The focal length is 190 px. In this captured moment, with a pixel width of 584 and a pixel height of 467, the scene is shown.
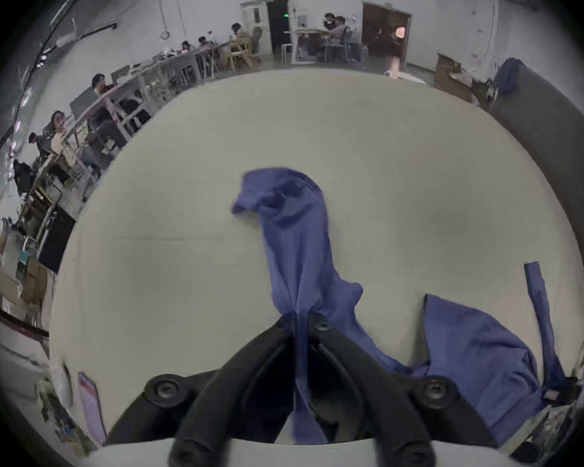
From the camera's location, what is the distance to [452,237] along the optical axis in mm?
219

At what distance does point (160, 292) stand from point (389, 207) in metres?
0.36

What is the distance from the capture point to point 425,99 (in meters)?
0.52

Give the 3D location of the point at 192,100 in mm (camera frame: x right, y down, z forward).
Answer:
(-462, -605, 632)

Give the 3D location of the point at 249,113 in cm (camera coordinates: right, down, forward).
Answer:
(-12.1, -33.2, 44.2)

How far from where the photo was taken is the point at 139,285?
0.717ft

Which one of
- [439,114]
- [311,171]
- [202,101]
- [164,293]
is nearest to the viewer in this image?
[164,293]

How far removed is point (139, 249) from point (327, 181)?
33.7 centimetres

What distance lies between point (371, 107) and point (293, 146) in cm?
31.5

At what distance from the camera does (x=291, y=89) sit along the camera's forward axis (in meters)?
0.53

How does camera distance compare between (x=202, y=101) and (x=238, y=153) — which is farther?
(x=202, y=101)

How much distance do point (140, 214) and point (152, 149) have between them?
0.28 m

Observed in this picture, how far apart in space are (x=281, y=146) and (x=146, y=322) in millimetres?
382

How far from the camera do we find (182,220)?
270mm

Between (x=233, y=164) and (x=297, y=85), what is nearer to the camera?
(x=233, y=164)

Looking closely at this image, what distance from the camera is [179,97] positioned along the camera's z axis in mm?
728

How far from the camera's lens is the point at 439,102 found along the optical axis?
1.692ft

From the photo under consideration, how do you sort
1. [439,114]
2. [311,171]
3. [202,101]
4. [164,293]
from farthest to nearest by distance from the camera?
[202,101]
[439,114]
[311,171]
[164,293]

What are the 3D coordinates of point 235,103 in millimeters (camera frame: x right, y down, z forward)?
(-194, -436, 509)

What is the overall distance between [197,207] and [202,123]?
0.35 m

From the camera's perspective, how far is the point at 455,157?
12.13 inches

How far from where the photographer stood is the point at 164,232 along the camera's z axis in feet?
0.86

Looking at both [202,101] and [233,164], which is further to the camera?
[202,101]
